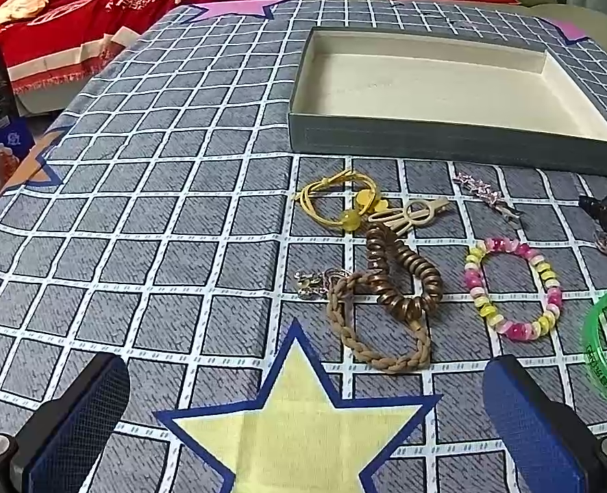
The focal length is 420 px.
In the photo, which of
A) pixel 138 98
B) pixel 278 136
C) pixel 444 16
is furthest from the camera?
pixel 444 16

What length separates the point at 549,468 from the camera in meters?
0.067

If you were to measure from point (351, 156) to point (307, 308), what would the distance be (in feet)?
0.464

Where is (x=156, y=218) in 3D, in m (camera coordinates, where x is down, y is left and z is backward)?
(-0.020, 0.103, -0.283)

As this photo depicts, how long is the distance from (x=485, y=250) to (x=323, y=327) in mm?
112

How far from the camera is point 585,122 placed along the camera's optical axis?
0.344 m

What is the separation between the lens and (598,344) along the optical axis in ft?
0.618

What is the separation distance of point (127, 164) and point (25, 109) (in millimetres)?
1386

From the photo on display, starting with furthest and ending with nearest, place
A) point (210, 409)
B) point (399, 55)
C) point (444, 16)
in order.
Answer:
point (444, 16) → point (399, 55) → point (210, 409)

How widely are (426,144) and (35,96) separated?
1.470 meters

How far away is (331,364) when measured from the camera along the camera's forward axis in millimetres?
206

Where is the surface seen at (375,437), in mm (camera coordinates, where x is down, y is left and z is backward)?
(88, -33, -179)

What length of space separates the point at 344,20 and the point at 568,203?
0.429 m

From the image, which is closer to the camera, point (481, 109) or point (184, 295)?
point (184, 295)

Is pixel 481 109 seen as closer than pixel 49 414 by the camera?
No

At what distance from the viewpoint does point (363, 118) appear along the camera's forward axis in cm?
29.4

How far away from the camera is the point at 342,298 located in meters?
0.226

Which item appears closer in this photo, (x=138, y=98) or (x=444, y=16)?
(x=138, y=98)

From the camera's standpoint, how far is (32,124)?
1350 mm

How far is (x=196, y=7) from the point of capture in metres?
0.653

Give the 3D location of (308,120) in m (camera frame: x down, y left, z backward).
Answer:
(-0.092, -0.004, -0.301)

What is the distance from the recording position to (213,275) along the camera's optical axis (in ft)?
0.812

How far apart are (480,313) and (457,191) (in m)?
0.107
